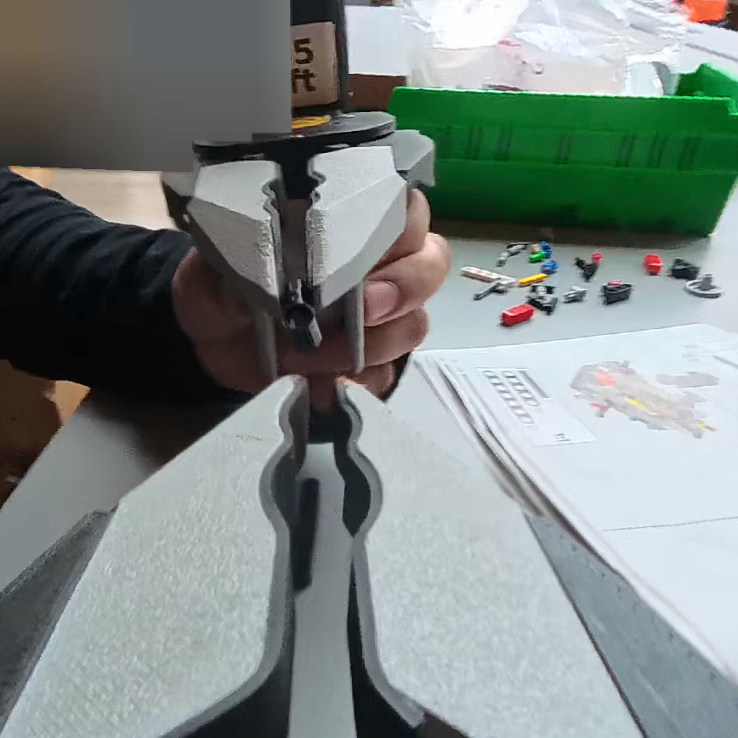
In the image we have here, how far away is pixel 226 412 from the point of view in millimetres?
352

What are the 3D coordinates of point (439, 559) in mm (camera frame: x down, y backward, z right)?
(25, -87, 9)

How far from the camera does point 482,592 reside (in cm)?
8.2

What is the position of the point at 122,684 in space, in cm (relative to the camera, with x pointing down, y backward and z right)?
(3.3, -6.6, -2.6)

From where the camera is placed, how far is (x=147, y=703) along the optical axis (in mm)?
64

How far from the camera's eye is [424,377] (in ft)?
1.278

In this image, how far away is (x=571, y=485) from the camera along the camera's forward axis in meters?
0.293

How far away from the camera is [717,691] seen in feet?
0.232

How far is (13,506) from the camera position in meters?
0.281

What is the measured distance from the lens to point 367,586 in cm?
8.2

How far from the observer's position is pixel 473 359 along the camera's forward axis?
1.332 ft
